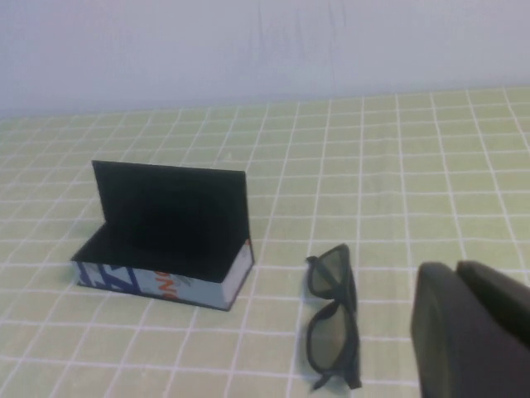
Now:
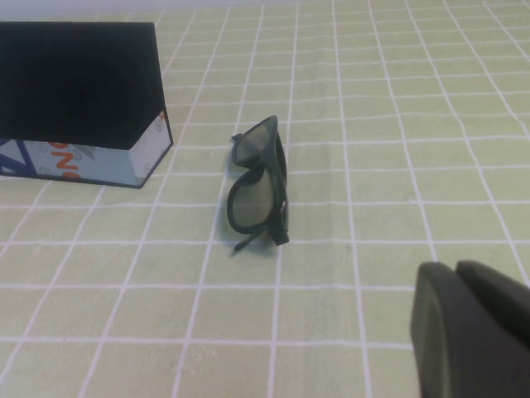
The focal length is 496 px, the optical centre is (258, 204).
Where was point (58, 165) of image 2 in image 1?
[160, 287]
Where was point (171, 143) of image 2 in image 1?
[253, 263]
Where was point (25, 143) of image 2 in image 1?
[133, 269]
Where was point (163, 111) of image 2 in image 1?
[248, 238]
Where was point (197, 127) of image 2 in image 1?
[274, 244]
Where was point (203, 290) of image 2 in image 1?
out of view
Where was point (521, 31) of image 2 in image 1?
out of view
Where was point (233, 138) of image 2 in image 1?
[307, 259]
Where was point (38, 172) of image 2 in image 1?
[142, 291]
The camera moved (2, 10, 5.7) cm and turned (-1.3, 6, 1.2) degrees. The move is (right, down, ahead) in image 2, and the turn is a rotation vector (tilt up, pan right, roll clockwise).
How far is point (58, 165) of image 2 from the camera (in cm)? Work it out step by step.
In image 1: (160, 287)
Lens distortion: small
With the camera's turn undone = (160, 287) rotated by (1.3, -6, -1.2) degrees = (107, 280)
Parallax in y = 280 - 165 = 115 px
Pixels from centre = 280 - 204 = 76 px
Depth = (focal length * move down - pixels from centre * move ahead) / parallax = (496 * 10 - 76 * 5.7) / 115 = (4960 - 433.2) / 115 = 4526.8 / 115 = 39.4 cm
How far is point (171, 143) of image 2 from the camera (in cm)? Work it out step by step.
In image 1: (253, 263)
Lens distortion: small
With the camera's turn undone = (253, 263) rotated by (1.3, -6, -1.2) degrees = (202, 253)
Parallax in y = 253 - 143 = 110 px
Pixels from centre = 253 - 204 = 49 px
Depth = (focal length * move down - pixels from centre * move ahead) / parallax = (496 * 10 - 49 * 5.7) / 110 = (4960 - 279.3) / 110 = 4680.7 / 110 = 42.6 cm
